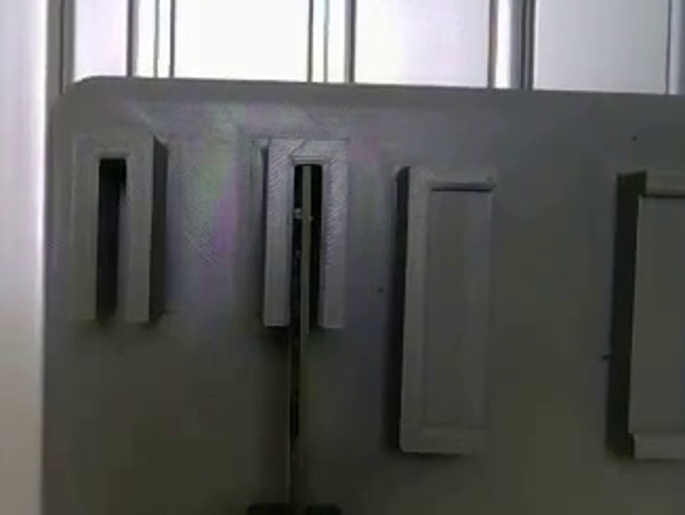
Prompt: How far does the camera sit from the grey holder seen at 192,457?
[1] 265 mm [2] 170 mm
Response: [2]

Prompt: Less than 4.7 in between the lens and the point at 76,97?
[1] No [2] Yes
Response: [1]

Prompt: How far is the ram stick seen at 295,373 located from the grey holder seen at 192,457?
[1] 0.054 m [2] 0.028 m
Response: [2]

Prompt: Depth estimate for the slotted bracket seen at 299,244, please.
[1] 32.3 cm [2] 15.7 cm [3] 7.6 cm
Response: [2]

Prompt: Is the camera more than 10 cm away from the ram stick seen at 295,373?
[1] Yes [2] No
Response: [1]

